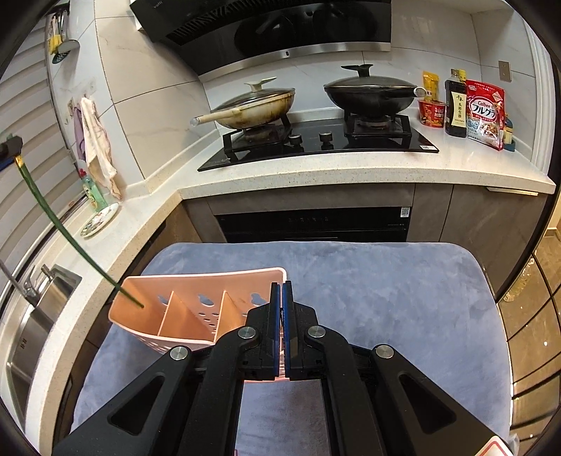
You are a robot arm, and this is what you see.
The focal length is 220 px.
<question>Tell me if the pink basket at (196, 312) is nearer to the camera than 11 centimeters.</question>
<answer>no</answer>
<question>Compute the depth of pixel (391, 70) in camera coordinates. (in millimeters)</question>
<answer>669</answer>
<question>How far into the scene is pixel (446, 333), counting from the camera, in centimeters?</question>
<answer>20.9</answer>
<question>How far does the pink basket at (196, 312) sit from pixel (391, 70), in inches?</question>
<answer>43.8</answer>
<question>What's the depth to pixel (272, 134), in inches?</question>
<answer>29.6</answer>
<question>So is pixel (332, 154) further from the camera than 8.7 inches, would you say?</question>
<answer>yes</answer>
